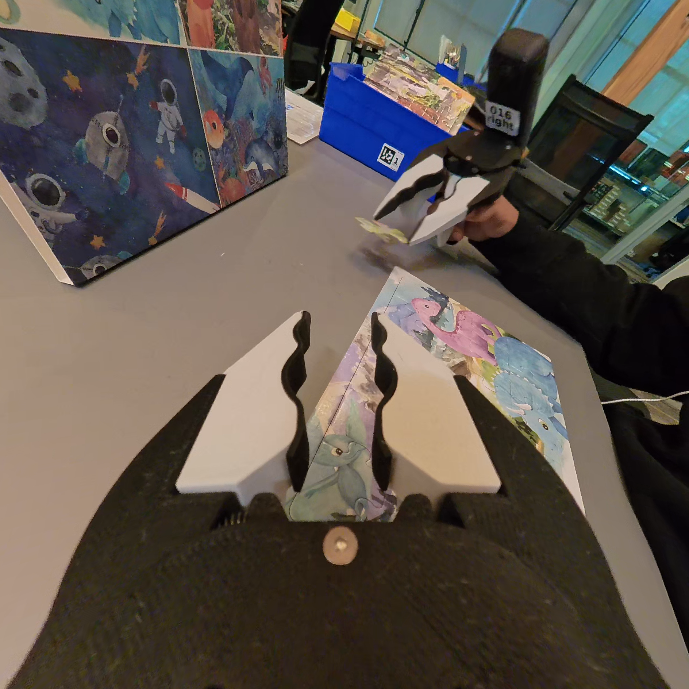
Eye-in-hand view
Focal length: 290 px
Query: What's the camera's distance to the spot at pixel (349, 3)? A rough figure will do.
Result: Around 4.4 m.
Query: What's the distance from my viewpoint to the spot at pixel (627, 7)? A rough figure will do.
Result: The depth is 3.8 m.
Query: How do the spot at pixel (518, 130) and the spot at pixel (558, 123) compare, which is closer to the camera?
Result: The spot at pixel (518, 130) sits closer.
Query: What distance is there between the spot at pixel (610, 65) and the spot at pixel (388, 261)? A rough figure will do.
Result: About 6.3 m.
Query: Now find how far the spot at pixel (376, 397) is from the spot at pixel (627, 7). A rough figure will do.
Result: My estimate is 6.7 m.
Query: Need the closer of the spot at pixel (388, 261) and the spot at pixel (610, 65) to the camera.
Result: Closer: the spot at pixel (388, 261)
